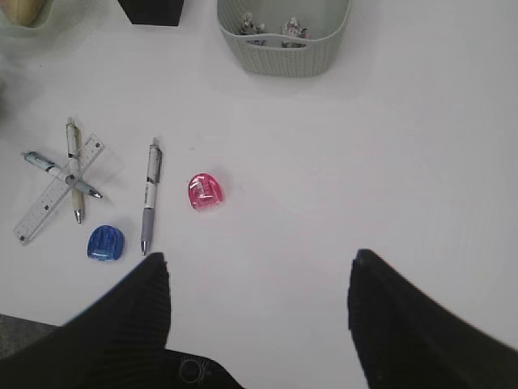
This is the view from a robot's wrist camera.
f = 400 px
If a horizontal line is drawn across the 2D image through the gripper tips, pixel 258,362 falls below it.
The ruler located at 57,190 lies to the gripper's left.
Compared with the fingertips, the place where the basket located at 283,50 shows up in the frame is higher.
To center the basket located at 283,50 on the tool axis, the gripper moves 3.8 centimetres to the right and 1.9 centimetres up.
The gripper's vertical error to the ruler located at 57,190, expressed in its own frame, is 14.4 centimetres down.
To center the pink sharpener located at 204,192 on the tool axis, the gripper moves 5.6 centimetres to the left and 13.5 centimetres down.
